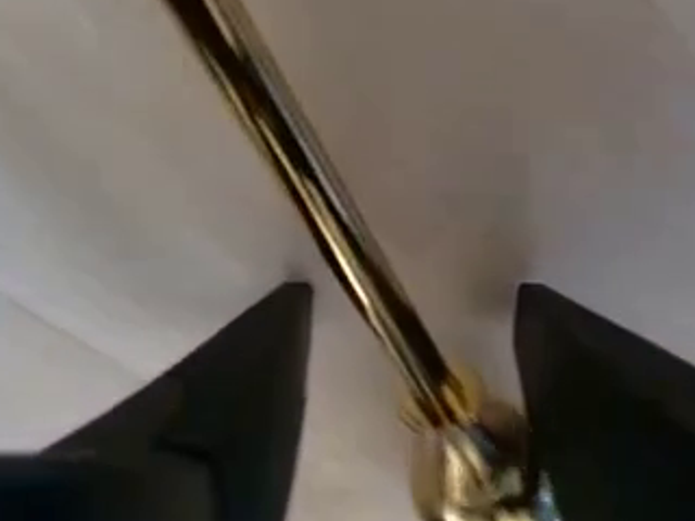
What move in the plane normal to the approach direction makes the tool tip face the gold candle stick holder @ [294, 166] head-on?

0.7 in to the left, 1.1 in up

